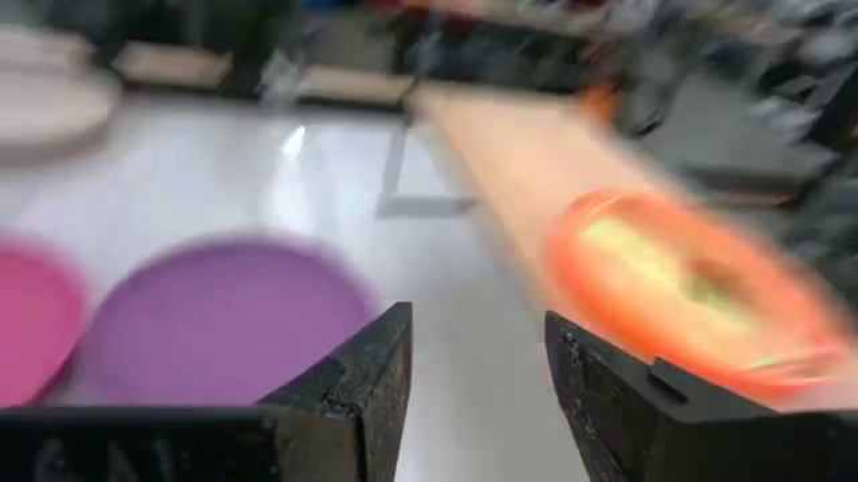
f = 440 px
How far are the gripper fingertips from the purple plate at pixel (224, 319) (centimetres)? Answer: That's about 27.5 cm.
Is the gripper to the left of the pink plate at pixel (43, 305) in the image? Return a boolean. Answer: false
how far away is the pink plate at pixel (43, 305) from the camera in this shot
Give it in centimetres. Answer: Close to 29.9 cm.
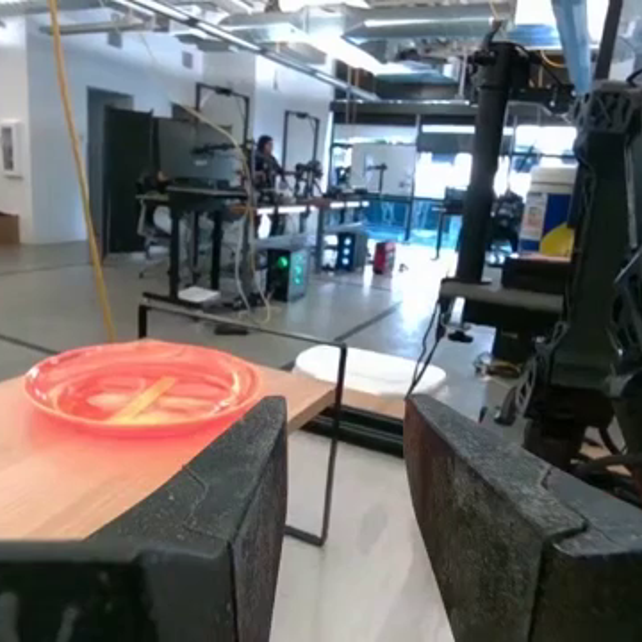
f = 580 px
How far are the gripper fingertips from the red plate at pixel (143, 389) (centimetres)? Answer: That's about 33.2 cm.
